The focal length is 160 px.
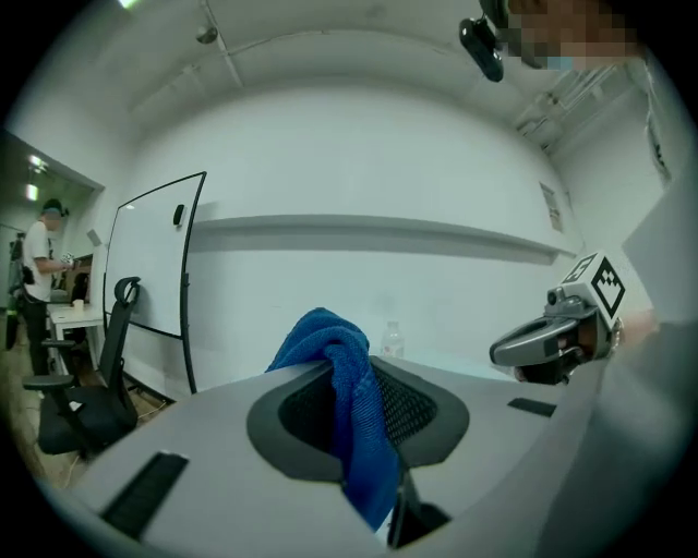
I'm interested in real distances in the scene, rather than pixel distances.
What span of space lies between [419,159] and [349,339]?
1216 millimetres

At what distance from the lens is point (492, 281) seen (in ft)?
3.376

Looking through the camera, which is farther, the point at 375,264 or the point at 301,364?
the point at 375,264

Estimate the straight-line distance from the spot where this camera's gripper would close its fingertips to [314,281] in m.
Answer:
0.861

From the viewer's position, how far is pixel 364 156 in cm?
86.1

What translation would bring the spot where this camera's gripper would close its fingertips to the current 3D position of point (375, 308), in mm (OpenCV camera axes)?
(144, 129, 844)

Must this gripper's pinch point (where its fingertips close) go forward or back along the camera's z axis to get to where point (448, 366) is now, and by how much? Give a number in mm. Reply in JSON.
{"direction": "forward", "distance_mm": 501}

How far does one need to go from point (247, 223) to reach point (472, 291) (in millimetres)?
1562

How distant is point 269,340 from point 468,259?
1.427 metres

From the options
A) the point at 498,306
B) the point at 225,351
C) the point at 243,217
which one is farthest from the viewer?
the point at 498,306

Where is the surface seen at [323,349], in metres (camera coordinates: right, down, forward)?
(-0.017, 0.047, 0.102)

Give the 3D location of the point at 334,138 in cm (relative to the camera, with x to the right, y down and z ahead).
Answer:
(-9.9, -88.7, 86.0)

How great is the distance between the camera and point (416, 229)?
98.1 centimetres

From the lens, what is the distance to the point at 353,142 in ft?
2.840

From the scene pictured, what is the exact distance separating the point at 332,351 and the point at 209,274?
47.81 inches

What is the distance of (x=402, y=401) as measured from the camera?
6.9 cm

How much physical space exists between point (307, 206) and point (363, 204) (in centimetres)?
30.1

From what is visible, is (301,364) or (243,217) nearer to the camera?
(301,364)

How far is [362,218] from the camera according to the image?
86.3 centimetres

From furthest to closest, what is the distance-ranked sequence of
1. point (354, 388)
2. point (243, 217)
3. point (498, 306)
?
point (498, 306)
point (243, 217)
point (354, 388)

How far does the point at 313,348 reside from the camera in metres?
0.102

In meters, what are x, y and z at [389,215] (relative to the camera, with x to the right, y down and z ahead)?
(0.214, -0.338, 0.837)

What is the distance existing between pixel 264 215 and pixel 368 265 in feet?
2.133

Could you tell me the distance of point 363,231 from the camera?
3.235 feet

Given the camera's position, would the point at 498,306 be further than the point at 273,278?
Yes

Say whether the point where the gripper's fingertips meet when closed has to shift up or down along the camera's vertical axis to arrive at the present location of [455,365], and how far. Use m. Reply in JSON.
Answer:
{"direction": "down", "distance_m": 0.339}

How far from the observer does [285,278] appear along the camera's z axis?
93.2 centimetres
